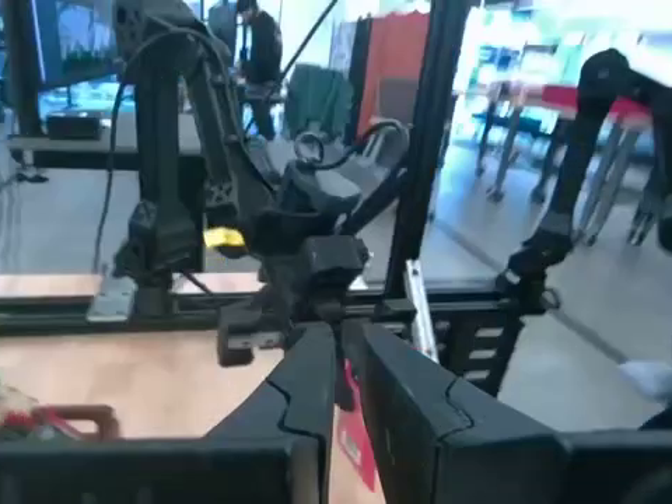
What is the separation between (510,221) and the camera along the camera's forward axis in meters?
3.87

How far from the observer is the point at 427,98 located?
590mm

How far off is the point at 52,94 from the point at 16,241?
6.980ft

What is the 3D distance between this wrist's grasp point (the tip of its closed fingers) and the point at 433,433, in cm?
4.9

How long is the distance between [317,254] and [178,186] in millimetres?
276

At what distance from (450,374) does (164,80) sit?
1.698 ft

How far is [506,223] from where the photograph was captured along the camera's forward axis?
12.638ft

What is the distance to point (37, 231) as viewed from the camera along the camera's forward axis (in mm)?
2762

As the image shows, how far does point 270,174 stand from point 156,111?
0.17 m

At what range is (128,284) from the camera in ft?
2.18

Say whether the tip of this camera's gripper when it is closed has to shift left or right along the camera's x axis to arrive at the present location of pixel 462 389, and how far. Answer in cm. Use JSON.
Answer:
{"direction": "right", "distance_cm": 1.9}

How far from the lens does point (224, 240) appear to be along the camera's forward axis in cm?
45.9

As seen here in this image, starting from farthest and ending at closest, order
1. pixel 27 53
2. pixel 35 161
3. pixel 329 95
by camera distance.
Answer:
pixel 329 95 > pixel 35 161 > pixel 27 53

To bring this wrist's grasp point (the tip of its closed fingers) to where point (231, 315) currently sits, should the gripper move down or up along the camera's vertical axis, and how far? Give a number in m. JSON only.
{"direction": "down", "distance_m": 0.033}

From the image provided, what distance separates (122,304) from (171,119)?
0.27 metres

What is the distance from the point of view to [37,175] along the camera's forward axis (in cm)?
103.3

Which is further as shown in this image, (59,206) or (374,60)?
(374,60)

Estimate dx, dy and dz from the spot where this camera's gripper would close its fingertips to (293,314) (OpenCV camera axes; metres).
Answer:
(-0.038, 0.033, 0.279)

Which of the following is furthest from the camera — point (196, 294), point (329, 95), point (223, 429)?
point (329, 95)

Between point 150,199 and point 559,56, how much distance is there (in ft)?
14.61

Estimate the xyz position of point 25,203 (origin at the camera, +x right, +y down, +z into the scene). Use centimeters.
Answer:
(-232.5, -36.3, 320.3)

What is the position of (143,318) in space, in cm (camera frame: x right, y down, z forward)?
(-26.6, 9.2, 60.4)

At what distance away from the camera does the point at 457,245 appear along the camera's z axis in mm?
3249

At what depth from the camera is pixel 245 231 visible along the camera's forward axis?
0.45 meters

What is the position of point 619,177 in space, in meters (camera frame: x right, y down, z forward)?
(2.124, -0.563, 3.581)

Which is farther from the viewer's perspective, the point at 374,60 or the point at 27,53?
the point at 374,60

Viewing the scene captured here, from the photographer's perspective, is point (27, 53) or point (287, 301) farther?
point (27, 53)
